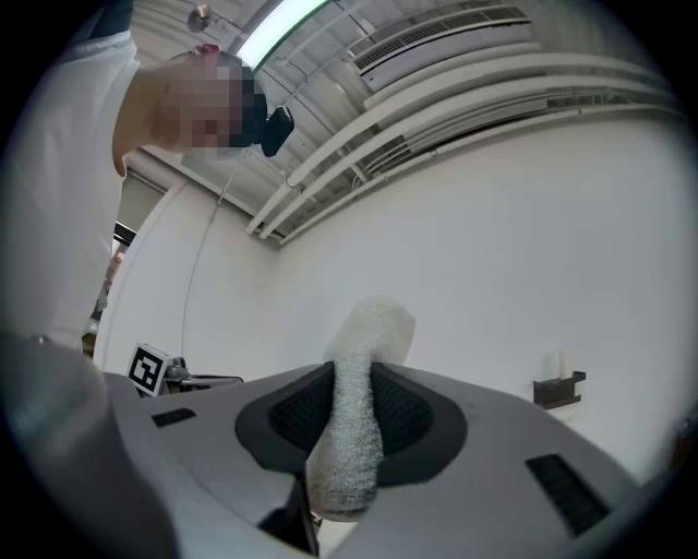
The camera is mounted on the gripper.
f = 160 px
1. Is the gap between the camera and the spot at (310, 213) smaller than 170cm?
No.
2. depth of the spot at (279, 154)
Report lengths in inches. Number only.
61.7
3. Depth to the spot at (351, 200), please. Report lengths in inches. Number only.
67.6
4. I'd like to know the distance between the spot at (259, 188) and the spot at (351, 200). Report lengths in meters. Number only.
1.390
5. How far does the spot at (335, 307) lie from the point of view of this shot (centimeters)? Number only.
119.8
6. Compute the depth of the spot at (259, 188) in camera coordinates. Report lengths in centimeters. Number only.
198.0
